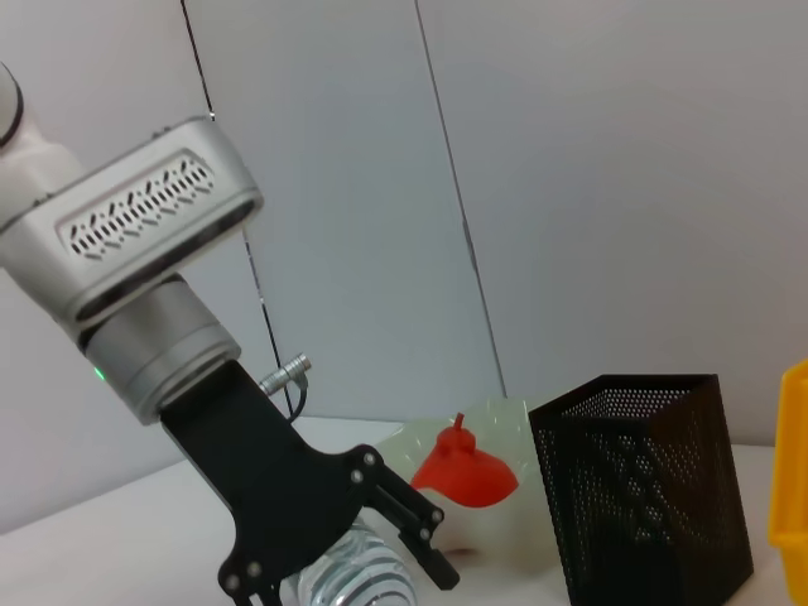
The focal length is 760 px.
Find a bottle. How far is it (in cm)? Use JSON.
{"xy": [360, 573], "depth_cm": 40.1}
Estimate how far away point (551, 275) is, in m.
0.681
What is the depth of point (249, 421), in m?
0.341
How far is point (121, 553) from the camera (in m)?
0.672
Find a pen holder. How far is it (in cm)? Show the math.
Pixel: (638, 467)
Opposite edges: (551, 511), (735, 476)
Size in the image = √((735 − 551)² + (511 − 476)²) = 187 px
Actual size ≈ 9.5 cm
Distance from the camera = focal length × actual size ÷ size in the image = 760 × 9.5 ÷ 187 = 38.6 cm
